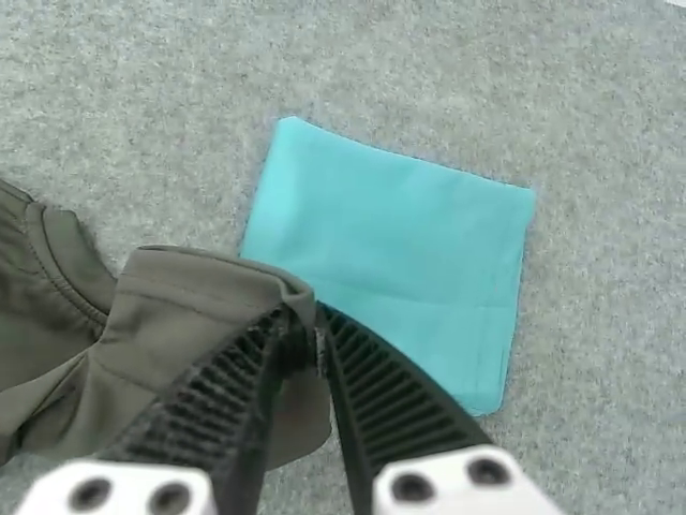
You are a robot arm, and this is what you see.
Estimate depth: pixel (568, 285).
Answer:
33.5 cm
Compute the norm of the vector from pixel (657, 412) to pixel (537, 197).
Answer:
16.9 cm
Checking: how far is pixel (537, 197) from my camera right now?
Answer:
34.2 cm
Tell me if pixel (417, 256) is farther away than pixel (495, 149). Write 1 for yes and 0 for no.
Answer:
0
